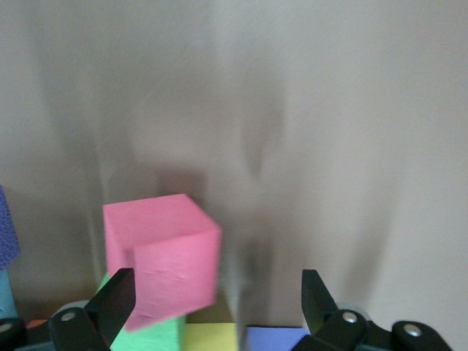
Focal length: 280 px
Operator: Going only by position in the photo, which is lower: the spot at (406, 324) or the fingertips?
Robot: The spot at (406, 324).
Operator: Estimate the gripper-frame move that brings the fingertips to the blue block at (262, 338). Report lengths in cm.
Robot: 3.6 centimetres to the right, 10.4 centimetres down, 10.4 centimetres forward.
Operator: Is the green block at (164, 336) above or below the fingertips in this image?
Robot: Below.
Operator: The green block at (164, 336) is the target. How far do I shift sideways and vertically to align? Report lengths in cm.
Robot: 3.9 centimetres to the left, 4.9 centimetres down.
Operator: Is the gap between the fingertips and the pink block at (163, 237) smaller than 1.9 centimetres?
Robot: No.
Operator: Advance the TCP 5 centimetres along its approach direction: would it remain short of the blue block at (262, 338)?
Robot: Yes.
